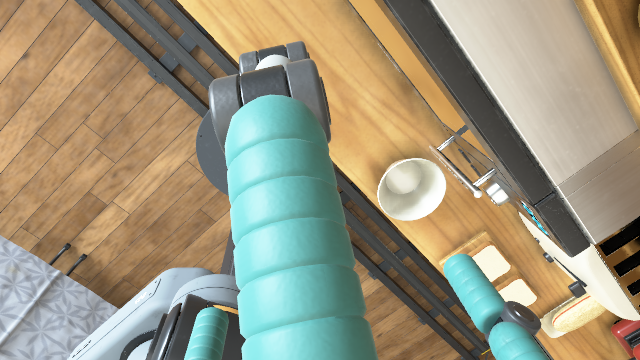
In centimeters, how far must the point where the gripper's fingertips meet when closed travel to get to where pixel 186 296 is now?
26.6

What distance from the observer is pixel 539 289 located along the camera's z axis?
920mm

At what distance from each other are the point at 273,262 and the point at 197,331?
0.151 meters

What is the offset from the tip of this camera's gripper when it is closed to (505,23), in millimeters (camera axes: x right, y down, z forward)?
(180, -175, 195)

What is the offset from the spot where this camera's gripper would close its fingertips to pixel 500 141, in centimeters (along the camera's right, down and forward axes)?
(20.1, -6.7, 25.0)

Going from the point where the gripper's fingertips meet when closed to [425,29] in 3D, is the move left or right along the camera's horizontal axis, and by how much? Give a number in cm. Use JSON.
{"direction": "right", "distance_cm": 10.1}

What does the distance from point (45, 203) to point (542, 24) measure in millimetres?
1957

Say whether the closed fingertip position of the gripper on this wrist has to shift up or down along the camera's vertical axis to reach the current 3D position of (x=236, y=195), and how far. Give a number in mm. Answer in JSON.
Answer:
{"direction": "up", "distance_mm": 22}

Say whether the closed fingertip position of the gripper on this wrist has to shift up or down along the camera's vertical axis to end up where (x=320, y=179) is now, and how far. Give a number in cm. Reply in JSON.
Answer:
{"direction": "up", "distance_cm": 2.4}

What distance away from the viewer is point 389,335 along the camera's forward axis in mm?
2207

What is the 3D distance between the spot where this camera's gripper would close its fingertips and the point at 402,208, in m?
0.595

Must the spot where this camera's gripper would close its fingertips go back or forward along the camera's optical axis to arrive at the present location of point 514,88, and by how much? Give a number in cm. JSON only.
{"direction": "forward", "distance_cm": 22.3}

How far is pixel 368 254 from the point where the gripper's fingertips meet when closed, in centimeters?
182.5

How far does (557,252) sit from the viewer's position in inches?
28.20

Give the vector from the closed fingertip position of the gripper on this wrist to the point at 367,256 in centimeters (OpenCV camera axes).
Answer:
(24.1, 36.5, 175.8)

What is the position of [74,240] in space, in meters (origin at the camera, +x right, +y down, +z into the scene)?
(-1.144, 0.282, 1.772)

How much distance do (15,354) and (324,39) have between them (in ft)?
4.800

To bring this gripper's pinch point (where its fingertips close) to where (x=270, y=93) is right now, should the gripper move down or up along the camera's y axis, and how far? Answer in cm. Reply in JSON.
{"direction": "up", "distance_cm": 3.7}

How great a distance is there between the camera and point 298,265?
0.044 metres

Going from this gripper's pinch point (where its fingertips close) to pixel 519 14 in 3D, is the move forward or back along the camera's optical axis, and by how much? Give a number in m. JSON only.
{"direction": "forward", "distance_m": 0.192}
